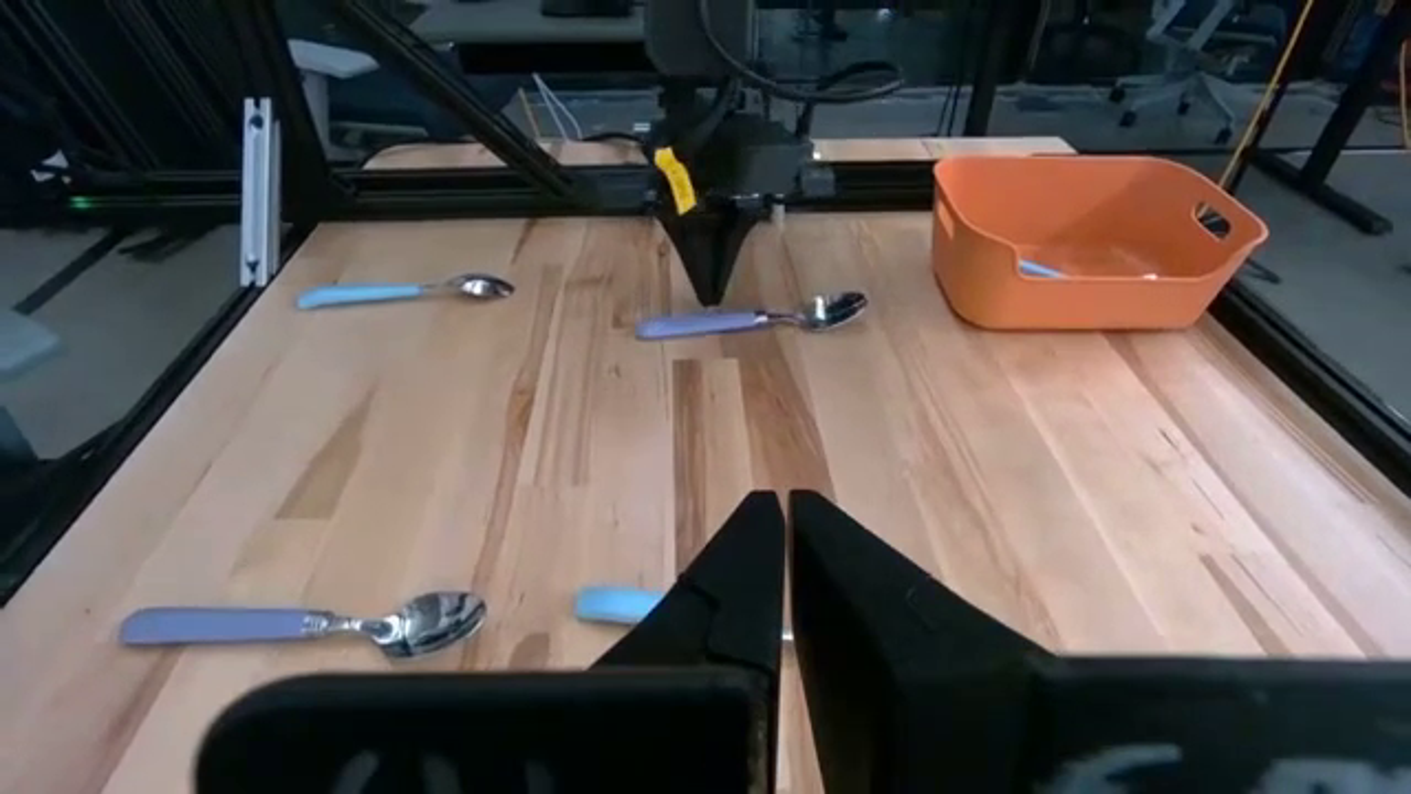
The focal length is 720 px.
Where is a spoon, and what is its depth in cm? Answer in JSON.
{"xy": [437, 618], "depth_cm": 31.8}
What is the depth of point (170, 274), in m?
2.06
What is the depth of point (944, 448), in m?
0.42
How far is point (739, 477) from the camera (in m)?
0.40
